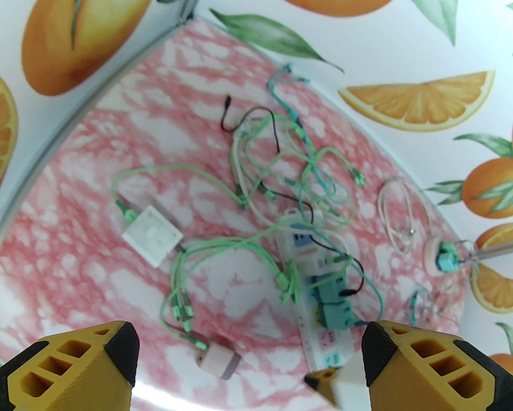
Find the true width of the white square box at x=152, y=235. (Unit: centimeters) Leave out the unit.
5.7
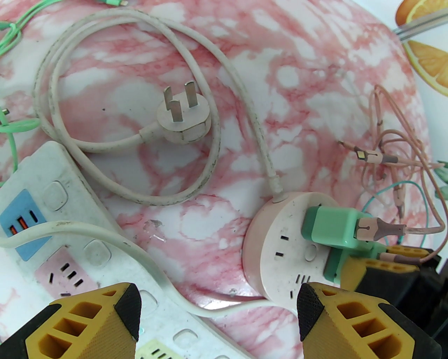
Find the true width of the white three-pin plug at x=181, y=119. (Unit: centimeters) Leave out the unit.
3.5
